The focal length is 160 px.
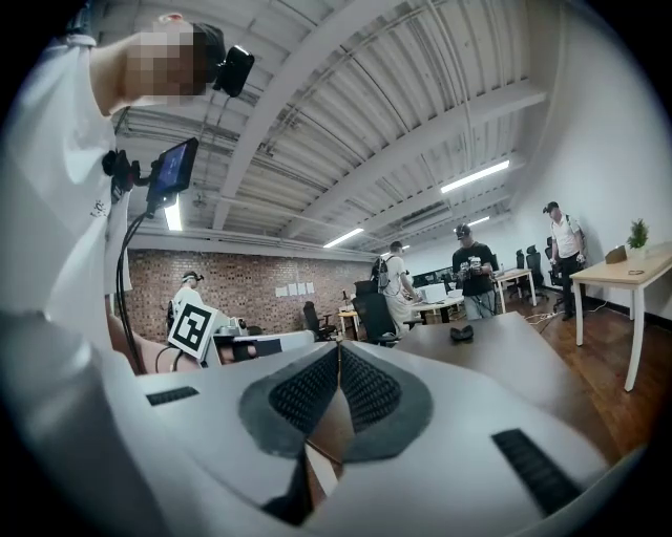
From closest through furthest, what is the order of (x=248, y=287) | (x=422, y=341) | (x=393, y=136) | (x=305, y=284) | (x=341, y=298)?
(x=422, y=341)
(x=393, y=136)
(x=248, y=287)
(x=305, y=284)
(x=341, y=298)

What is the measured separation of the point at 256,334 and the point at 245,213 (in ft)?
8.129

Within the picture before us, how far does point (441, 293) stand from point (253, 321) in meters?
3.577

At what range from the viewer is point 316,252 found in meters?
4.801

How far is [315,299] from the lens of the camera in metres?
4.439

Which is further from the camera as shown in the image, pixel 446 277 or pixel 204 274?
pixel 446 277

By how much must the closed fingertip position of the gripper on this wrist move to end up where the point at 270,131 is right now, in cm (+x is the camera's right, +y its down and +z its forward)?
(-75.2, -157.2, 128.9)

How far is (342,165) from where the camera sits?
216.6 cm

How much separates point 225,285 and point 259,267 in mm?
897

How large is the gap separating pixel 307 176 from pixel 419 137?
66.72 inches

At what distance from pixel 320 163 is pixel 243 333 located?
2.442 meters

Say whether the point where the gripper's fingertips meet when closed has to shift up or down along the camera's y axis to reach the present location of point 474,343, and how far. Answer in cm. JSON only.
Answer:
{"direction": "down", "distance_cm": 33.7}

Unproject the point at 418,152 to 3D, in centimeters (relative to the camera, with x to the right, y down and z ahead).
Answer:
(103.8, -145.7, 165.5)

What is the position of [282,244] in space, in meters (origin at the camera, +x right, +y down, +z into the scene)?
(-1.347, -0.515, 3.774)

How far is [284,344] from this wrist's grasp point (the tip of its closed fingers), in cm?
10.4

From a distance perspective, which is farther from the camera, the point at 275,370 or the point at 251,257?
the point at 251,257

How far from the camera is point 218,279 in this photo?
2.815 m

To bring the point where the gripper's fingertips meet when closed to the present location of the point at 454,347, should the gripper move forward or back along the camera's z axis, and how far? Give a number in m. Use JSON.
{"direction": "forward", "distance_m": 0.537}

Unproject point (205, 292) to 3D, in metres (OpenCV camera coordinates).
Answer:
(-2.593, 0.519, 2.561)

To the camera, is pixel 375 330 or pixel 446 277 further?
pixel 446 277

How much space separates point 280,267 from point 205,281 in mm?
1792

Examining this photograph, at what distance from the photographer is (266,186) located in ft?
7.546

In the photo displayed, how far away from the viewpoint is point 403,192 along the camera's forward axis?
304.8 centimetres

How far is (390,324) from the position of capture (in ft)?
5.356

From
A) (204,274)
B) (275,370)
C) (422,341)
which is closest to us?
(275,370)

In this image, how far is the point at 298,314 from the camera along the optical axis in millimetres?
3941

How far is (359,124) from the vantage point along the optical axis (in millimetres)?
1515
